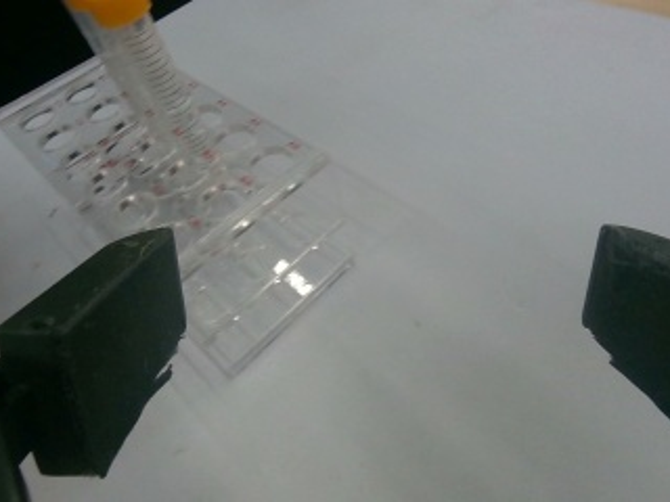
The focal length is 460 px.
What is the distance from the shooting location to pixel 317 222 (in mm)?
243

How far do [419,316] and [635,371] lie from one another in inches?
4.91

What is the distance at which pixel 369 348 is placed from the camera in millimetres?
197

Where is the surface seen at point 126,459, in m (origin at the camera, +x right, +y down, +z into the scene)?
(-0.085, 0.085, 0.187)

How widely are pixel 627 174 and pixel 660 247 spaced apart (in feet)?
0.61

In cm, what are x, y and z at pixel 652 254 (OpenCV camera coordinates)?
(5.2, 0.1, 7.3)

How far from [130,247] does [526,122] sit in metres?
0.24

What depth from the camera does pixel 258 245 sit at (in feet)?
0.76

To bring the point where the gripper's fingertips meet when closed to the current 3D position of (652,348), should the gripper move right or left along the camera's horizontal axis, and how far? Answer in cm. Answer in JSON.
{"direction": "right", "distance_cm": 4.1}

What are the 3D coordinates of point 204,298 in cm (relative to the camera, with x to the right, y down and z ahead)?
(-6.3, 2.3, 22.2)

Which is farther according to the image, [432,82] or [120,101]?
[432,82]

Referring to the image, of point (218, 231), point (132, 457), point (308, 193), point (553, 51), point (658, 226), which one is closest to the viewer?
point (218, 231)

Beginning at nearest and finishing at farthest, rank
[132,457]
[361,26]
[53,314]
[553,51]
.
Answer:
[53,314] < [132,457] < [553,51] < [361,26]

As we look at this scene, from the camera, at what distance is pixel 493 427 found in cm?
17.0

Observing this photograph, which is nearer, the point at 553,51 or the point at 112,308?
the point at 112,308

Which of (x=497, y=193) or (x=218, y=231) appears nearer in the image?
(x=218, y=231)

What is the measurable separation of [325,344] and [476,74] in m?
0.21

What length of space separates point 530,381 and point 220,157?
0.15 meters

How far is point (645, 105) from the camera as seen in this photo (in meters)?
0.25

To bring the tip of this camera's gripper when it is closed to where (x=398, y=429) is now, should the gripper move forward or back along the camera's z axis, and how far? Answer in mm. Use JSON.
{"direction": "forward", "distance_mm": 64}

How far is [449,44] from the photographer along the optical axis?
32.1 centimetres

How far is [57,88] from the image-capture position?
0.23 metres

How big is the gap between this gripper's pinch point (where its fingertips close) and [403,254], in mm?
113

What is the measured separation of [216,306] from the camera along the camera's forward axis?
22.0 cm

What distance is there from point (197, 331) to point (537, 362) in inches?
5.90

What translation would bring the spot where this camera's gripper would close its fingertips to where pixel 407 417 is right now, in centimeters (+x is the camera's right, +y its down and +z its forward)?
(1.6, 5.9, 6.6)

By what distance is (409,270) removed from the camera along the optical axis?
21.7cm
